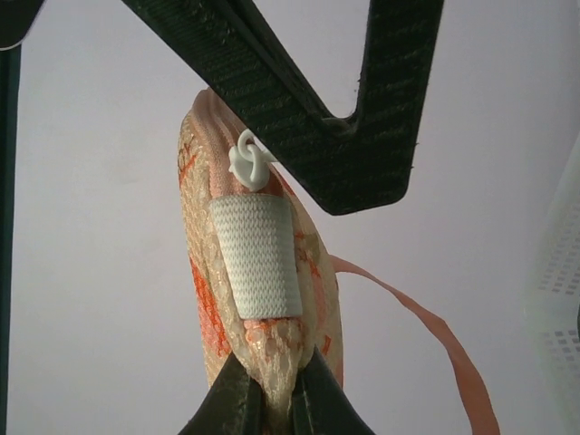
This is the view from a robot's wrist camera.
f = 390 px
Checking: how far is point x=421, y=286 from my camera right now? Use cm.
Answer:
Close to 57.6 centimeters.
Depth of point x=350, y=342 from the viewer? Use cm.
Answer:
It's roughly 58.0 centimeters from the lens.
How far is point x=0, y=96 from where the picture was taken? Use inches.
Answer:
I'd say 63.7 inches.
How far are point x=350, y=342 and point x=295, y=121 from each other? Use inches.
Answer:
~22.0 inches
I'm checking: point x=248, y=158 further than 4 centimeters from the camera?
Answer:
yes
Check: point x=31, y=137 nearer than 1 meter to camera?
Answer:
yes
